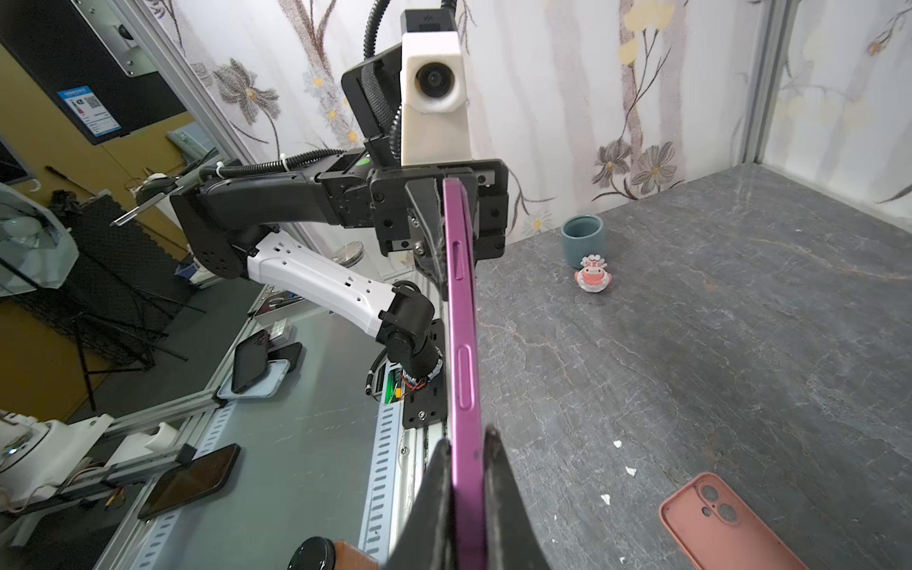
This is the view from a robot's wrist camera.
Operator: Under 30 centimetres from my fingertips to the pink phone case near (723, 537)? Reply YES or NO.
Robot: NO
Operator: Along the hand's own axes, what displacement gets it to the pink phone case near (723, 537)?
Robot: 24.4 centimetres right, 26.0 centimetres down and 10.3 centimetres forward
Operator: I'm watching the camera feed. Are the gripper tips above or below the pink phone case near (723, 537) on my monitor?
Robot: above
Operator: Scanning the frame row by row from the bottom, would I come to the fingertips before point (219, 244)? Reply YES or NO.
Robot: YES
